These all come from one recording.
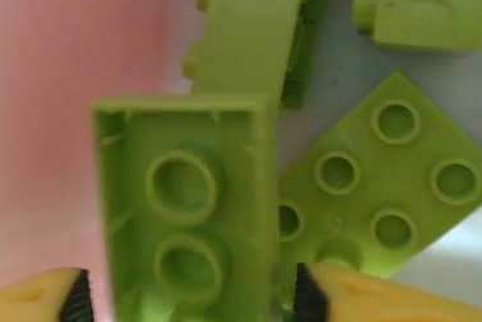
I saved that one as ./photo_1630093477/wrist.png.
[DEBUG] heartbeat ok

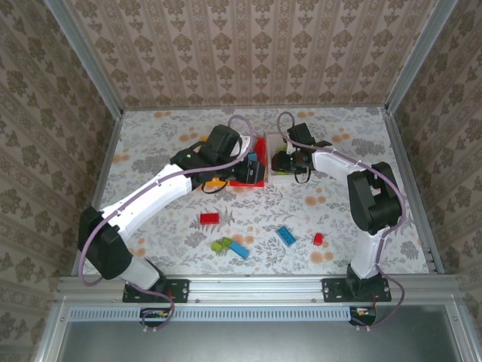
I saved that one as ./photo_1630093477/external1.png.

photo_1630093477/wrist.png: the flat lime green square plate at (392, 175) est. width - 0.03 meters
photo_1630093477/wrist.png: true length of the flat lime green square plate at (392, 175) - 0.04 meters
